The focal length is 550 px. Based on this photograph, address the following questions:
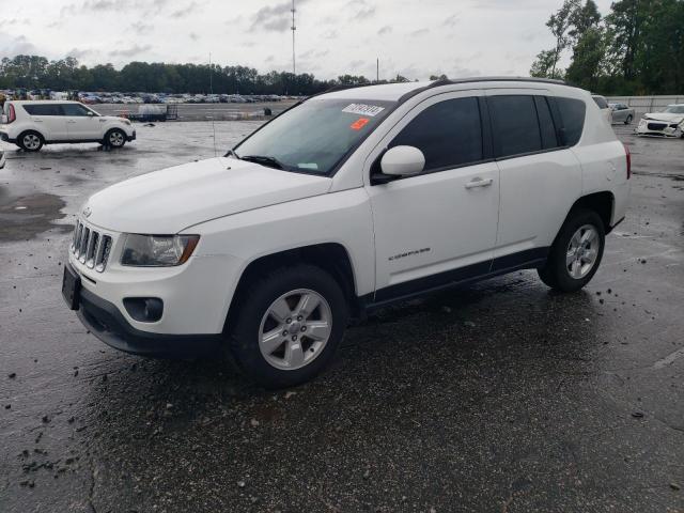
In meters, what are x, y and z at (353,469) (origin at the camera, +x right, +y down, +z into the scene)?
(0.06, 1.08, 2.76)

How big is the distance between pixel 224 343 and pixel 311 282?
64cm

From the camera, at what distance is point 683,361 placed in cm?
393

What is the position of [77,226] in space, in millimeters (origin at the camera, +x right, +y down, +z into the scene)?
(-1801, -207, 3711)

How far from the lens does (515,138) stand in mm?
4480

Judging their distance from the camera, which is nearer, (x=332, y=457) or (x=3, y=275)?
(x=332, y=457)

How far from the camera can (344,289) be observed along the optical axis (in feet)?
12.1

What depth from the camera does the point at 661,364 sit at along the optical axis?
12.7 feet

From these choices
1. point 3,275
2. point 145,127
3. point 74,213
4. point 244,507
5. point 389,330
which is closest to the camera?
point 244,507

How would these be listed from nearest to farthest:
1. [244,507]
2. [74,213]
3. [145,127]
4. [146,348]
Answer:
[244,507], [146,348], [74,213], [145,127]

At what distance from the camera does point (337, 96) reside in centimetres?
454

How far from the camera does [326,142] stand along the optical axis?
3.90 meters

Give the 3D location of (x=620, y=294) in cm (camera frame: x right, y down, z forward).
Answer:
(271, 37, 530)

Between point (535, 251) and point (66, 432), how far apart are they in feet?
12.4

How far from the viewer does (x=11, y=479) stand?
2678 mm

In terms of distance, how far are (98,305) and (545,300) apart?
3.85 m

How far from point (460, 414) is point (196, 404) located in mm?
1598

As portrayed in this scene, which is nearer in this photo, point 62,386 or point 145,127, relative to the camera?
point 62,386

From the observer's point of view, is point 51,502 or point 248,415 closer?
point 51,502

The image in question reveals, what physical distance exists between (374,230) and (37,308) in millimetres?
3287

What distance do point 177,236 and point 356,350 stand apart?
5.57 ft

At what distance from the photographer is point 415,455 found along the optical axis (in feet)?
9.38

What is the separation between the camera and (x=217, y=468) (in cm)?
277
